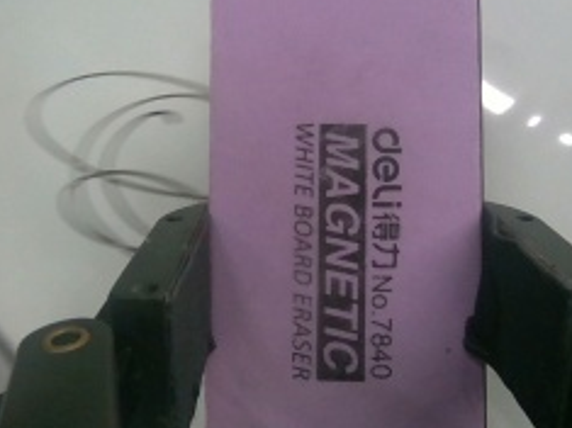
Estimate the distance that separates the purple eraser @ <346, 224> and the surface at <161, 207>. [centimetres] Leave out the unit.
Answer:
7.3
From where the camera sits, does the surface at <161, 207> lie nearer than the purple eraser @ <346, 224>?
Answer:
No.
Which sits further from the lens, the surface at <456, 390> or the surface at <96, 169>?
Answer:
surface at <96, 169>
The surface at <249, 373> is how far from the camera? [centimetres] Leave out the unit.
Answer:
9.1
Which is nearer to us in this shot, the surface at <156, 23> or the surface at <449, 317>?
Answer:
surface at <449, 317>
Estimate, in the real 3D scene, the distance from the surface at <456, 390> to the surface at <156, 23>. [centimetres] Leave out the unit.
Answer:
12.7
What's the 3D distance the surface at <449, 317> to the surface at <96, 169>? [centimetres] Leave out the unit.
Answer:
11.1
